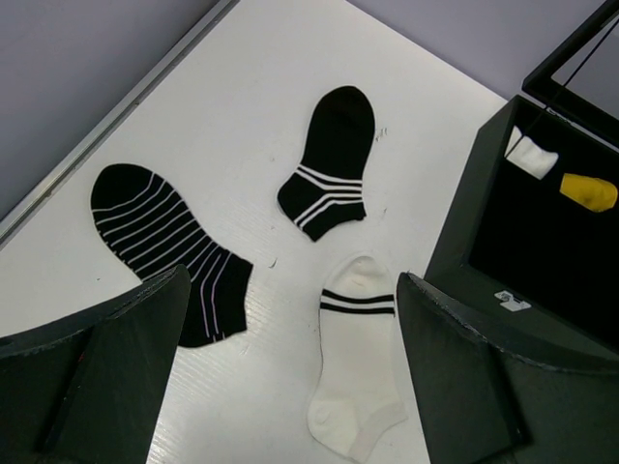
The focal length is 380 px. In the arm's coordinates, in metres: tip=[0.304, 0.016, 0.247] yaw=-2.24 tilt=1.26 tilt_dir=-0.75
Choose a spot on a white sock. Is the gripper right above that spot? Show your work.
White sock: pixel (534, 159)
Going straight down, the gripper lands at: (243, 337)
Gap right in the picture ≈ 0.332 m
Gap up in the picture ≈ 0.218 m
Picture right, in the arm's axes = (cos(yaw), sin(yaw)) = (cos(-2.24), sin(-2.24)) = (-0.620, -0.784)
Picture up, in the arm's axes = (-sin(yaw), cos(yaw)) = (0.784, -0.620)
Move = gap right × picture right + gap up × picture up = 0.332 × (-0.620, -0.784) + 0.218 × (0.784, -0.620) = (-0.035, -0.395) m
New position = tip + move = (0.304, 0.016) + (-0.035, -0.395) = (0.269, -0.379) m
Length of the move = √((-0.035)² + (-0.395)²) = 0.397 m
Lined up (within 0.02 m)? 0.397 ≥ 0.02, so no
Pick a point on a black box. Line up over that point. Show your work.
Black box: pixel (523, 253)
Going straight down, the gripper lands at: (243, 337)
Gap right in the picture ≈ 0.301 m
Gap up in the picture ≈ 0.098 m
Picture right, in the arm's axes = (cos(yaw), sin(yaw)) = (cos(-2.24), sin(-2.24)) = (-0.620, -0.784)
Picture up, in the arm's axes = (-sin(yaw), cos(yaw)) = (0.784, -0.620)
Move = gap right × picture right + gap up × picture up = 0.301 × (-0.620, -0.784) + 0.098 × (0.784, -0.620) = (-0.110, -0.297) m
New position = tip + move = (0.304, 0.016) + (-0.110, -0.297) = (0.194, -0.281) m
Length of the move = √((-0.110)² + (-0.297)²) = 0.317 m
Lined up before the move (within 0.02 m)? 0.317 ≥ 0.02, so no
